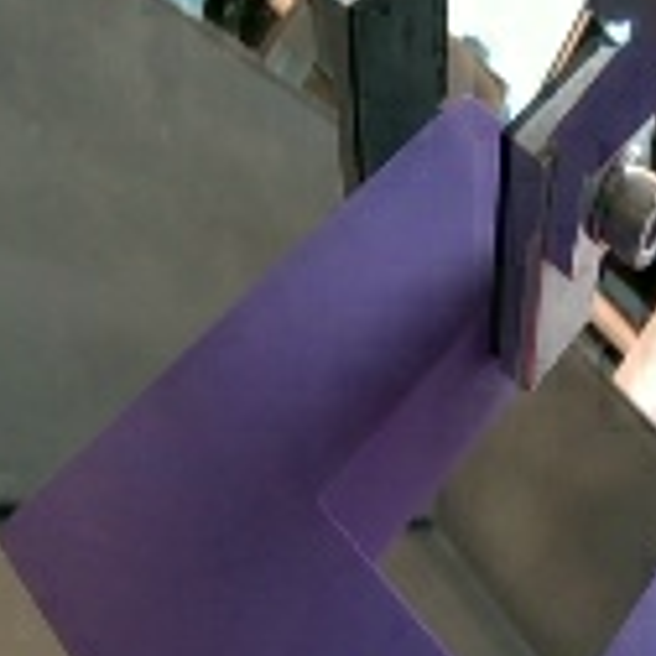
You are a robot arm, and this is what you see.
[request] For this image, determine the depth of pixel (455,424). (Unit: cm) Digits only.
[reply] 17.6
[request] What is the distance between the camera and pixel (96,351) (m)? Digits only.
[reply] 0.384
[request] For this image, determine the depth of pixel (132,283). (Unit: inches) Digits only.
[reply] 16.0
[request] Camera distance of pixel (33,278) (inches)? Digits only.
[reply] 14.4
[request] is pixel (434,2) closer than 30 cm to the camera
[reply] yes
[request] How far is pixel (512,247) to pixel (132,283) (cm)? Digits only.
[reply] 28.4
